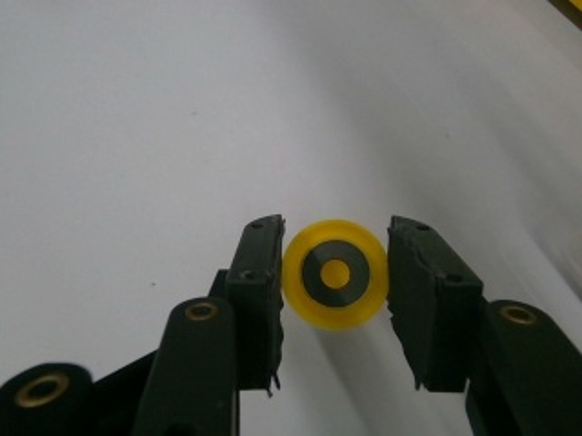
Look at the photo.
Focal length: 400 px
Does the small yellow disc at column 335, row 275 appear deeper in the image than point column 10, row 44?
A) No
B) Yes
A)
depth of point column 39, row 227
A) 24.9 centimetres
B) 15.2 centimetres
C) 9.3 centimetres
B)
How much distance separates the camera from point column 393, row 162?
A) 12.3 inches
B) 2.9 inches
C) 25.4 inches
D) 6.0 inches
D)
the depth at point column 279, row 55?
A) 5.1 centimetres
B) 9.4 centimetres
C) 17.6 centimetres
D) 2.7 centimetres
C)
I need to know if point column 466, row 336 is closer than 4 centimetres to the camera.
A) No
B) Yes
A)
